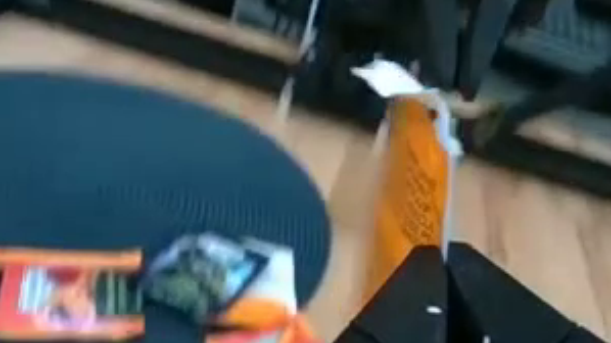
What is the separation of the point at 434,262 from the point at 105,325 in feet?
1.049

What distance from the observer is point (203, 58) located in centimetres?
73.2

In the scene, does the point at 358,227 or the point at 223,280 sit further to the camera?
the point at 358,227

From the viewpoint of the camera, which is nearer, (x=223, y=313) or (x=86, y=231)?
(x=223, y=313)

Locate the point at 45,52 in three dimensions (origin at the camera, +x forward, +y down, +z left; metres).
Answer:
(0.675, -0.117, 0.250)

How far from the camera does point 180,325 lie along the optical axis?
15.62 inches

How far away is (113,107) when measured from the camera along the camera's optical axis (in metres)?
0.605

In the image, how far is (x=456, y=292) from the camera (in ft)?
0.288

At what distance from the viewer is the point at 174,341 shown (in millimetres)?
386

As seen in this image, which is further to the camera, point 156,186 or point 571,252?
point 571,252

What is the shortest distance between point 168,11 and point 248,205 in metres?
0.404

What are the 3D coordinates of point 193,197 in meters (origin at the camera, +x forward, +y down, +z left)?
(0.512, 0.019, 0.083)

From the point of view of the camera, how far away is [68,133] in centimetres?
54.9

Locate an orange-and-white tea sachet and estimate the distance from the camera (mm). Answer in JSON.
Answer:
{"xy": [411, 170], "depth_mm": 123}

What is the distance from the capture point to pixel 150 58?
72.6 centimetres

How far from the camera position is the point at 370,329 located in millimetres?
76

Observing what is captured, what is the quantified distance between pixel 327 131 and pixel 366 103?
0.054m

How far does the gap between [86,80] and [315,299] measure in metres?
0.332
